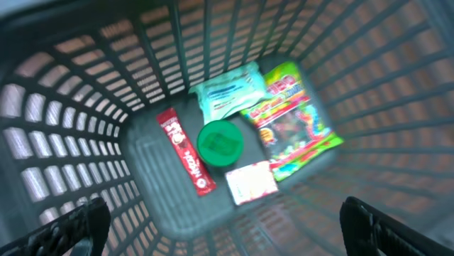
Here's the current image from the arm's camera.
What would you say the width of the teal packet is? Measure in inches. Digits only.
2.8

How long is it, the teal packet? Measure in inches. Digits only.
4.7

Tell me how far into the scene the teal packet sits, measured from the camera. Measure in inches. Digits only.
15.3

